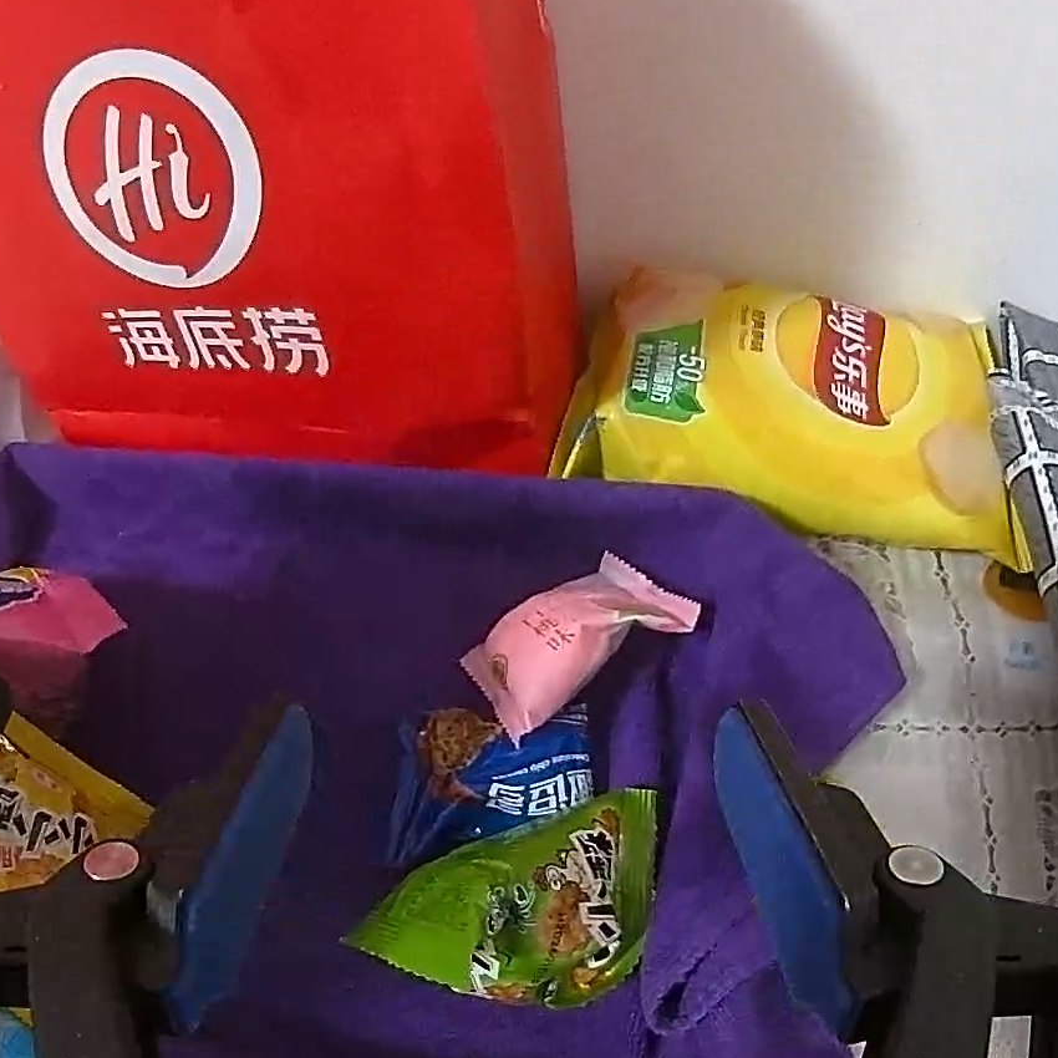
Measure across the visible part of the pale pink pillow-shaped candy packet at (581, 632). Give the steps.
Physical size ≈ 6.2 cm
Opposite edges: (484, 694), (657, 585)
Size in pixels = √((657 − 484)² + (694 − 585)²) = 204 px
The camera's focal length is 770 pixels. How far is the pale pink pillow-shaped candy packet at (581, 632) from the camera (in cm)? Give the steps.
Depth = focal length × physical size ÷ size in pixels = 770 × 6.2 ÷ 204 = 23.4 cm
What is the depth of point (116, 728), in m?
0.247
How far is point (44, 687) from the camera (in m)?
0.204
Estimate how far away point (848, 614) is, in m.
0.223
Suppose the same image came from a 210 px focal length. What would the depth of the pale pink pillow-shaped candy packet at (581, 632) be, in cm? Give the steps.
Depth = focal length × physical size ÷ size in pixels = 210 × 6.2 ÷ 204 = 6.4 cm
